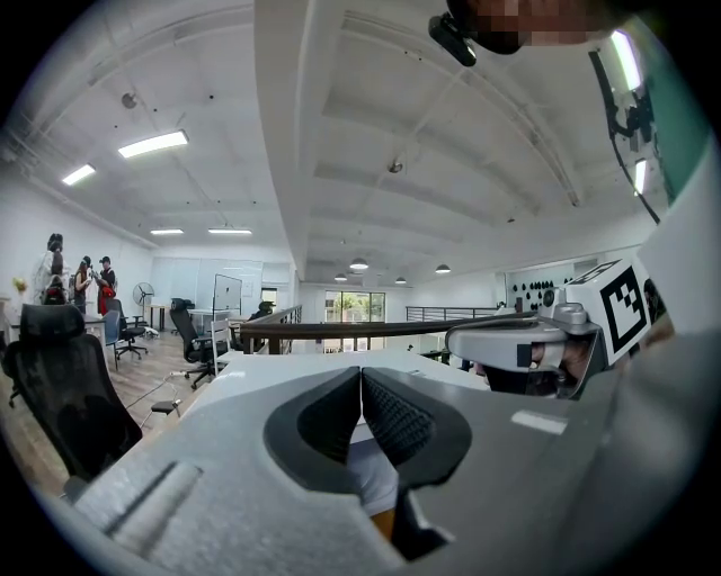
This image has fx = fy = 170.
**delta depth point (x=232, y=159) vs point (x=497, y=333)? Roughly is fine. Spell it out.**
two hundred four centimetres

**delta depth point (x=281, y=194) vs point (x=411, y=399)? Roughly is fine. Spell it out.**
one hundred forty-five centimetres

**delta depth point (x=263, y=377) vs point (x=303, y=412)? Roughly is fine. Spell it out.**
nineteen centimetres

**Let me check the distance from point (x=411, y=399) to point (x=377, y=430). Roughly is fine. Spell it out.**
four centimetres

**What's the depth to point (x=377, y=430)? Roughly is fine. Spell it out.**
eight centimetres

